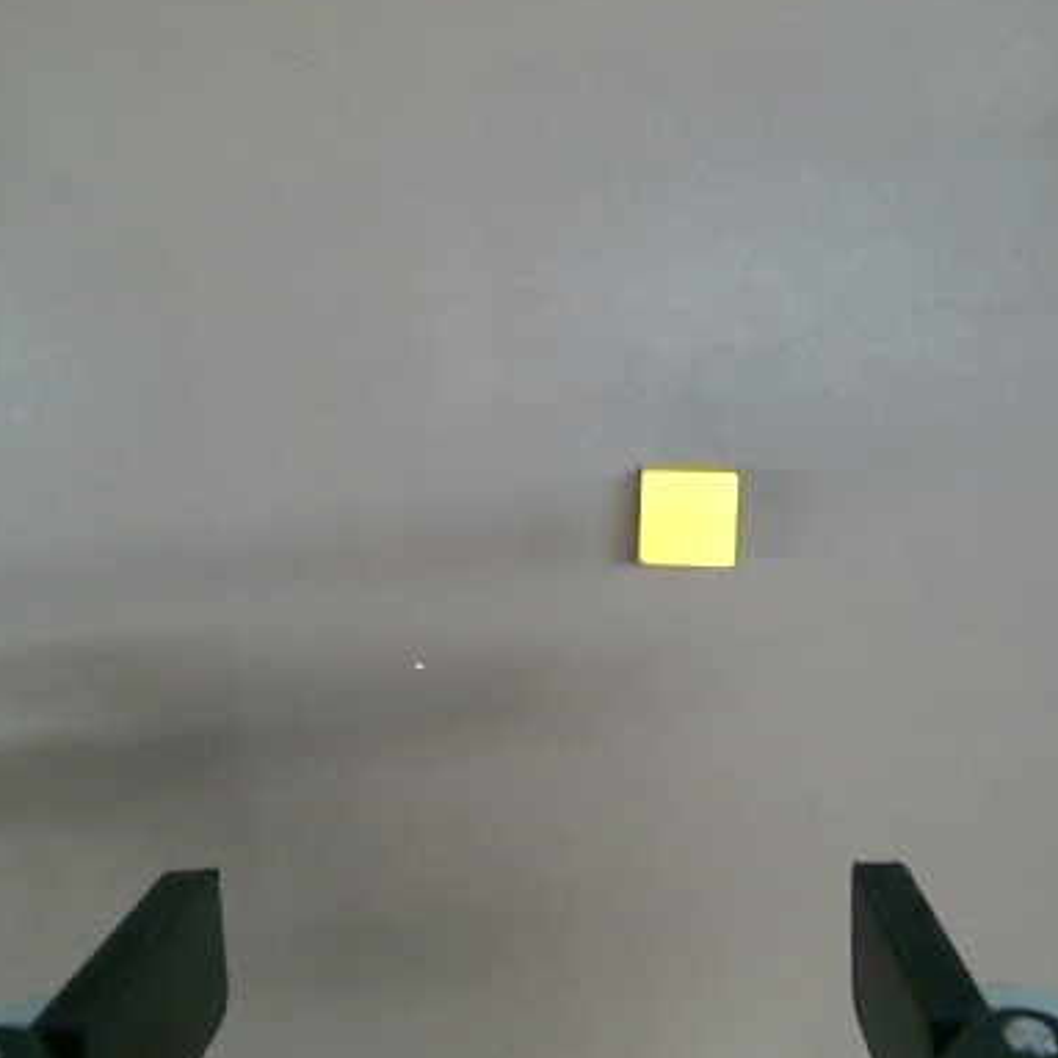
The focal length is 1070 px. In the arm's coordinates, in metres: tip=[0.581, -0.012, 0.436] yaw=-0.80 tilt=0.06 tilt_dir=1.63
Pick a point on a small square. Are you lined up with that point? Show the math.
Small square: pixel (686, 506)
Where the gripper would land: (619, 543)
Offset right in the picture ≈ 0.036 m
Offset up in the picture ≈ 0.025 m
Picture right, in the arm's axes = (cos(yaw), sin(yaw)) = (cos(-0.80), sin(-0.80)) = (0.697, -0.717)
Picture up, in the arm's axes = (-sin(yaw), cos(yaw)) = (0.717, 0.697)
Move = offset right × picture right + offset up × picture up = 0.036 × (0.697, -0.717) + 0.025 × (0.717, 0.697) = (0.043, -0.008) m
Goal = tip + move = (0.581, -0.012) + (0.043, -0.008) = (0.624, -0.020) m
Distance to move = √(0.043² + (-0.008)²) = 0.044 m
Lined up (within 0.02 m)? 0.044 ≥ 0.02, so no
